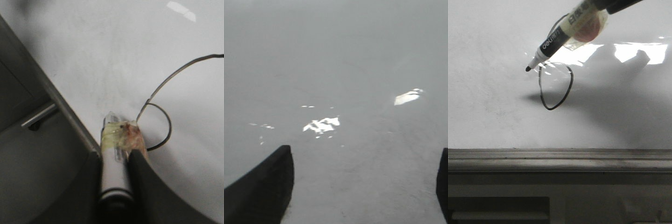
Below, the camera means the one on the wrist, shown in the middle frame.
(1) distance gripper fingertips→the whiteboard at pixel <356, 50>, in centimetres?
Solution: About 13.0 centimetres.
